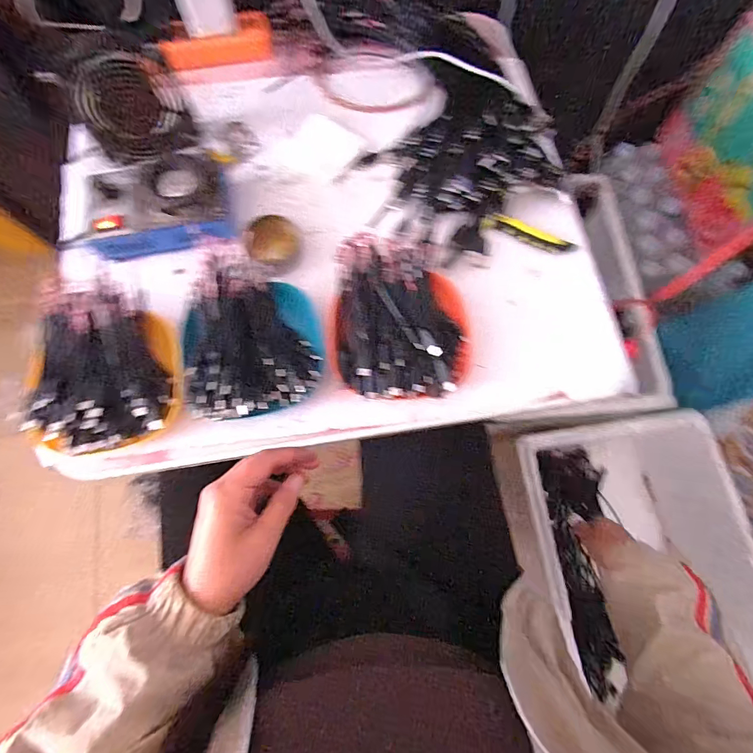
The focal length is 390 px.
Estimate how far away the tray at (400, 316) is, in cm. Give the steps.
Edges: (394, 241), (394, 399)
Actual span ≈ 16.1 cm
Apparent span = 399 - 241 = 158 px
Distance from the camera = focal length · actual span / apparent span = 390 · 16.1 / 158 = 39.7 cm
